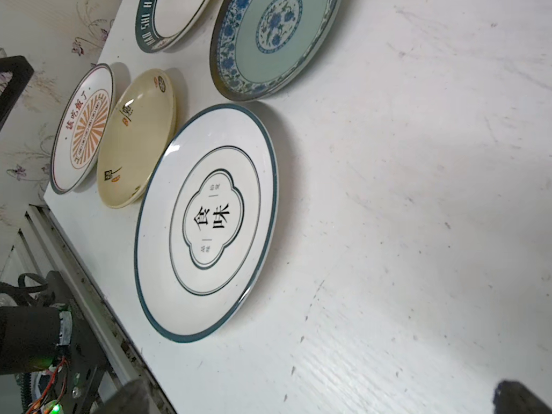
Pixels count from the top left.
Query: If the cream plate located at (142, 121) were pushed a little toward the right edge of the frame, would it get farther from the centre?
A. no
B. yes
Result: A. no
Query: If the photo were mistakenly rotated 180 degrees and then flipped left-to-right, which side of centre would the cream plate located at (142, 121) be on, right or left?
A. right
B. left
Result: B. left
